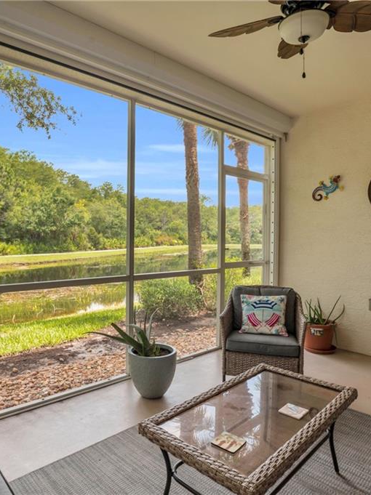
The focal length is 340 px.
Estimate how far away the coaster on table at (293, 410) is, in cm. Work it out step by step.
Endpoints: (281, 407), (305, 415)
Actual span ~ 12.7 cm
Apparent span = sqrt((305 - 281)**2 + (415 - 407)**2) = 25 px
Distance from the camera = focal length * actual span / apparent span = 340 * 12.7 / 25 = 172.7 cm
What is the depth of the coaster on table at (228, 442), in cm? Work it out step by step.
Endpoints: (215, 437), (242, 448)
Actual span ~ 12.2 cm
Apparent span = sqrt((242 - 215)**2 + (448 - 437)**2) = 29 px
Distance from the camera = focal length * actual span / apparent span = 340 * 12.2 / 29 = 143.0 cm
